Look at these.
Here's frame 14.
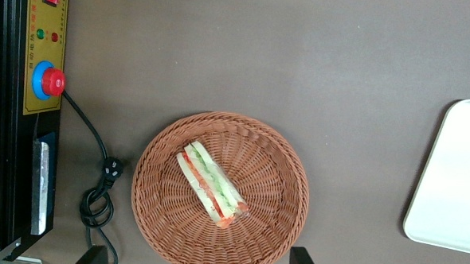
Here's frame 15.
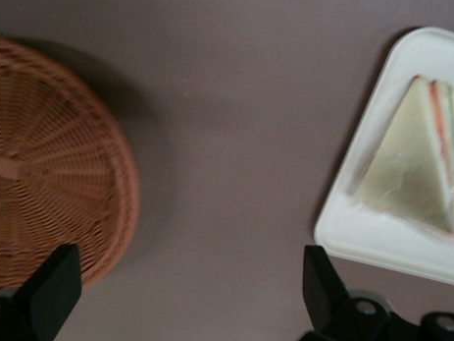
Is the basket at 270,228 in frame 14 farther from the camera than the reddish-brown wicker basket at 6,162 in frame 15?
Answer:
yep
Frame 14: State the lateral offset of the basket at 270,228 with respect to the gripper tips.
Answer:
right by 9.8 cm
